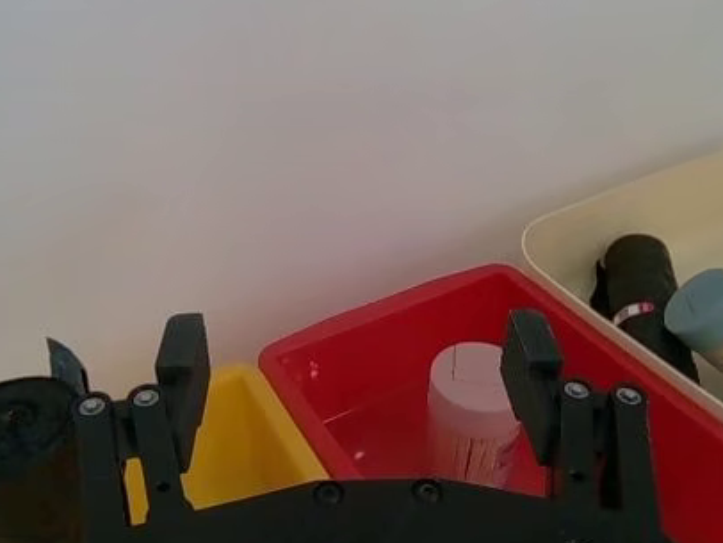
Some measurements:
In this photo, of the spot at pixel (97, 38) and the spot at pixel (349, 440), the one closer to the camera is the spot at pixel (97, 38).
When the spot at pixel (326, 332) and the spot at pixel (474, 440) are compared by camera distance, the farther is the spot at pixel (326, 332).
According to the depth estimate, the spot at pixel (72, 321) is 39 cm from the camera.
